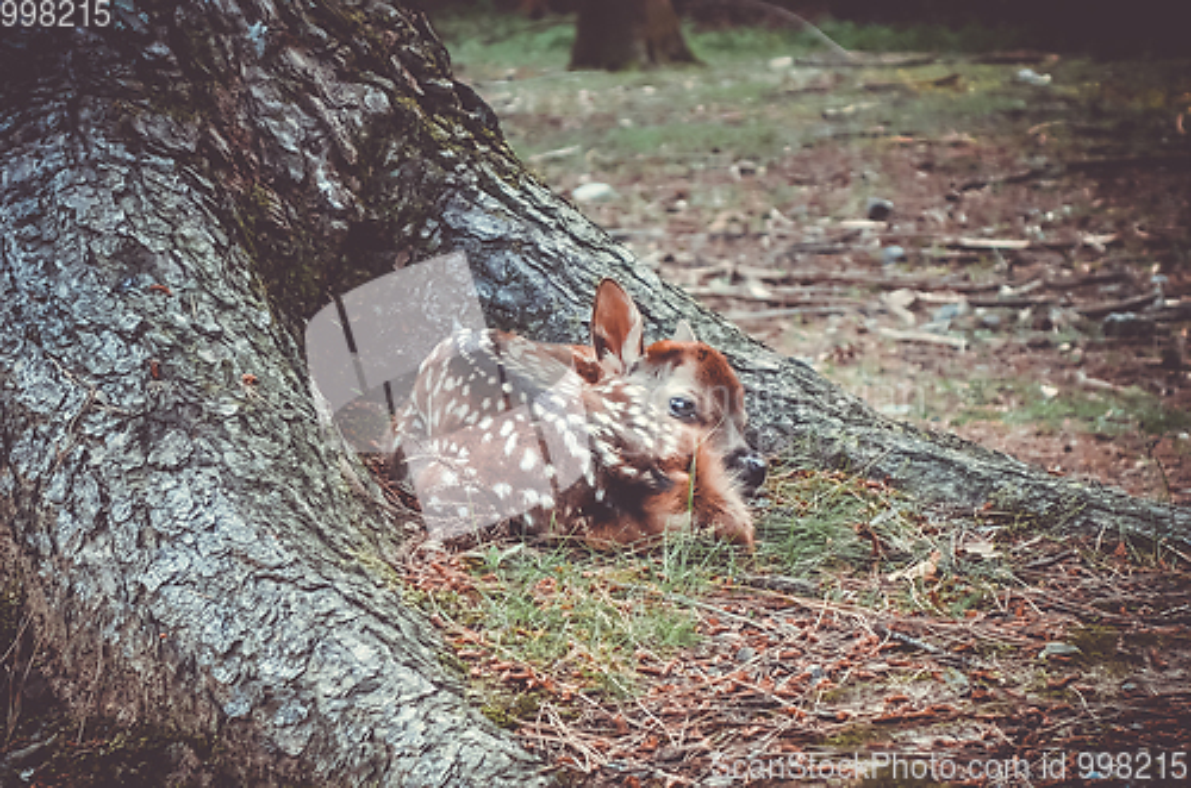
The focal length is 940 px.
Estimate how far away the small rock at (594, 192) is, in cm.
793.8
